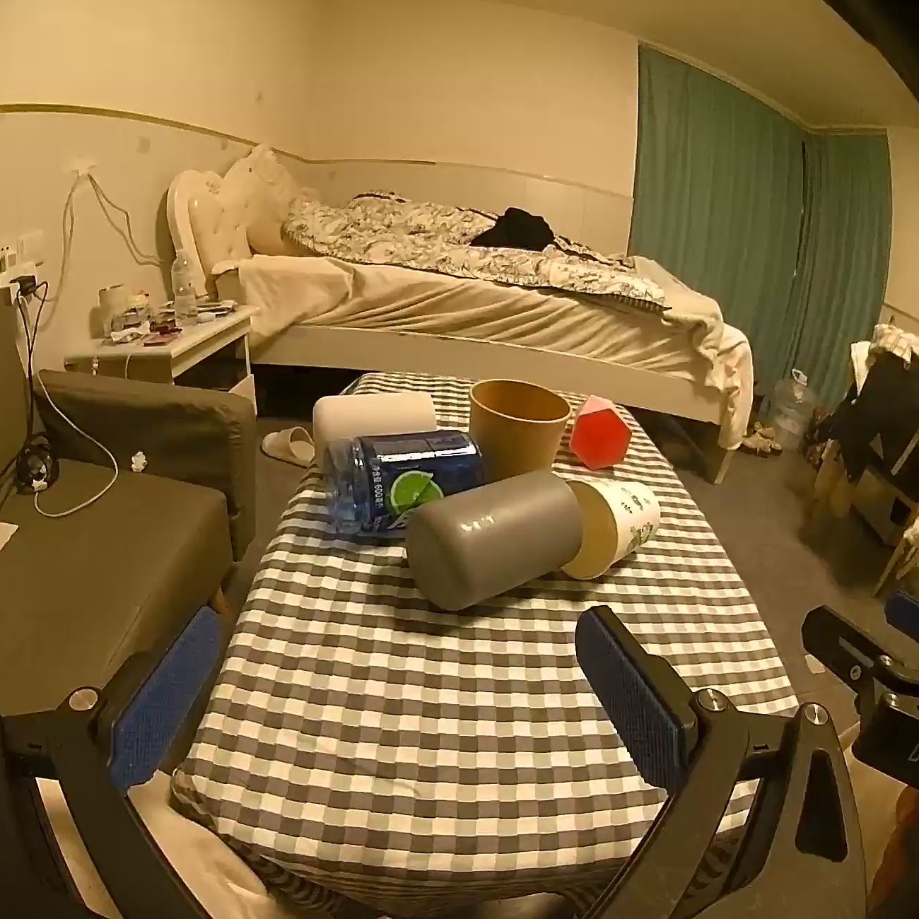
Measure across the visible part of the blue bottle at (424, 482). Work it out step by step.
Real size ≈ 11.5 cm
Edges: (325, 491), (483, 478)
Size in pixels = √((483 - 325)² + (491 - 478)²) = 159 px
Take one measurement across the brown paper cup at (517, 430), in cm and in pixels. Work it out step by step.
Real size ≈ 7.5 cm
Edges: (469, 430), (563, 430)
Size in pixels = 563 - 469 = 94 px
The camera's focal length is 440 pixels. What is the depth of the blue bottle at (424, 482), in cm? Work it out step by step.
Distance = focal length × real size / size in pixels = 440 × 11.5 / 159 = 31.8 cm
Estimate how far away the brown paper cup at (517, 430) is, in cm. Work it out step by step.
Distance = focal length × real size / size in pixels = 440 × 7.5 / 94 = 35.1 cm
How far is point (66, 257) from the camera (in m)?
0.776
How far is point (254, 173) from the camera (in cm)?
151.1
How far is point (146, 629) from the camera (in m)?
0.492
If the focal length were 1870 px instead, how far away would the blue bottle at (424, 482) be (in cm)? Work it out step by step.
Distance = focal length × real size / size in pixels = 1870 × 11.5 / 159 = 135.3 cm
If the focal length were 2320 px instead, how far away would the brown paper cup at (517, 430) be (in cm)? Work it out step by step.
Distance = focal length × real size / size in pixels = 2320 × 7.5 / 94 = 185.1 cm
